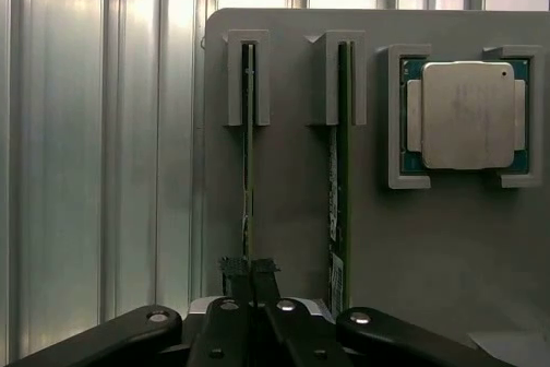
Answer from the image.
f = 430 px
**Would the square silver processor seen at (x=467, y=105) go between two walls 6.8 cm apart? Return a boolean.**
true

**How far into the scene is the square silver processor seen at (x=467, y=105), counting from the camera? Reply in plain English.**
Maybe 17.0 cm.

